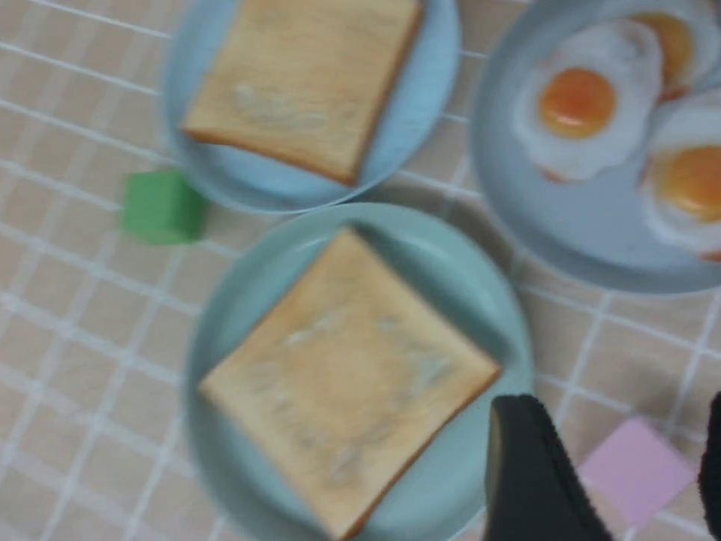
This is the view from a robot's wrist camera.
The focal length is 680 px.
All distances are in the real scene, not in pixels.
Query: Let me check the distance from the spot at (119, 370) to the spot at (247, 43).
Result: around 0.213 metres
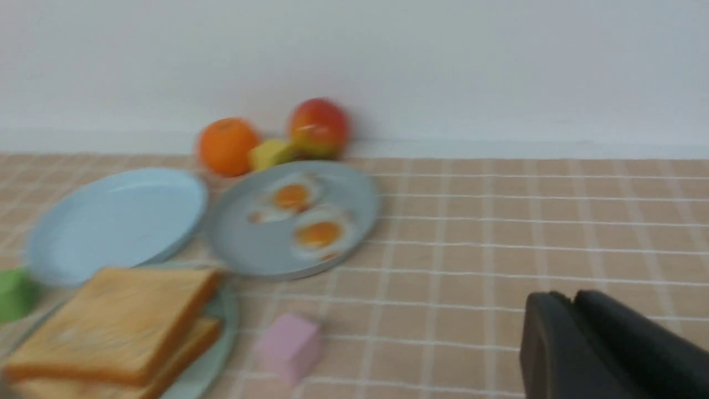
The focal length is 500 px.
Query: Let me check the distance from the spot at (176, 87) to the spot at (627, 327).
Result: around 0.688 metres
